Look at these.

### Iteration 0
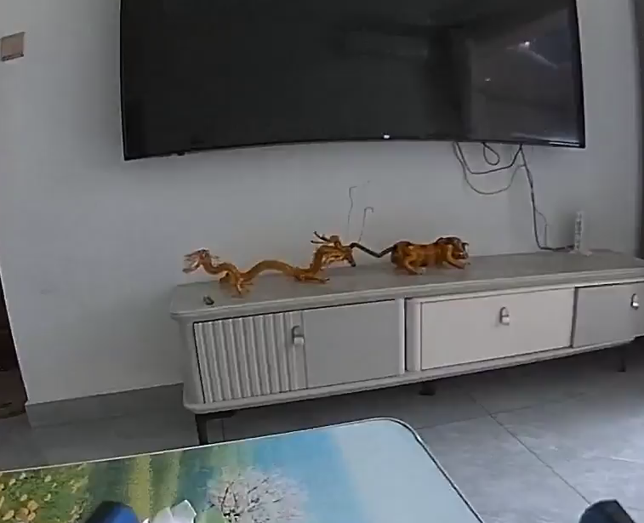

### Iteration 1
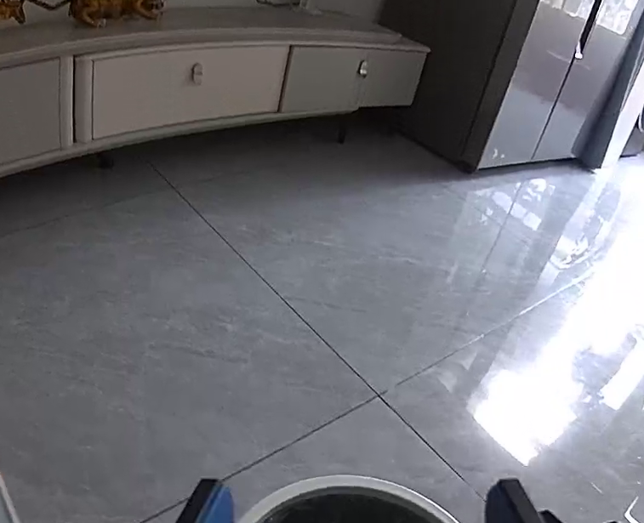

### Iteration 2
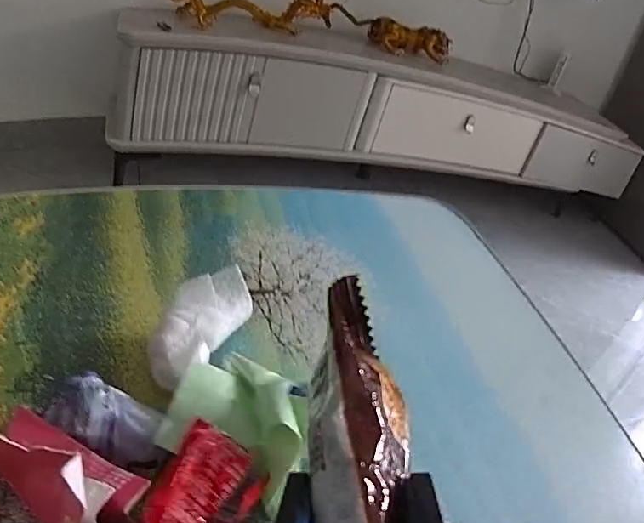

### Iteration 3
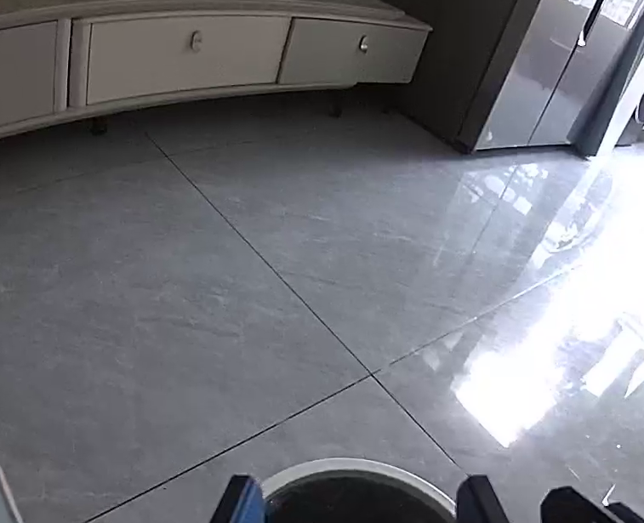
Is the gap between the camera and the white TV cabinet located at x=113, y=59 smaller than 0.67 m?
No.
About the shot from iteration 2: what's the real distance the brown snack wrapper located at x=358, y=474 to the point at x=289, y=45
About 1.19 m apart.
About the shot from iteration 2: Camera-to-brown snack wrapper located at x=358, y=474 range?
I'd estimate 0.10 m.
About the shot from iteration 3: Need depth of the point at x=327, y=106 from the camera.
It's about 1.79 m away.
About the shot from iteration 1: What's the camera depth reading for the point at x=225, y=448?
I'd say 0.75 m.
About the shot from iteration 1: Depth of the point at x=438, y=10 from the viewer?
Maybe 1.69 m.
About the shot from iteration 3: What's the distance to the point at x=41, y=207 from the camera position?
Roughly 1.03 m.
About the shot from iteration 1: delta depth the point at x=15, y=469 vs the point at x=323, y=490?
by 0.19 m
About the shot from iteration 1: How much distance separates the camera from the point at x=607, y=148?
About 2.24 m from the camera.
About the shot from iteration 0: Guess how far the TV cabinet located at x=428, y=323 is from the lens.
Somewhere near 1.49 m.
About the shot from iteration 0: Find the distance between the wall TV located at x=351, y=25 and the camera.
I'd say 1.51 m.
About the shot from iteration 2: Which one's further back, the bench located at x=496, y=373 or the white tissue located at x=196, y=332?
The bench is further.
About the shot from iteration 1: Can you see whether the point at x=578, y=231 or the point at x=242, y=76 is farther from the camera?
Looks like the point at x=578, y=231.
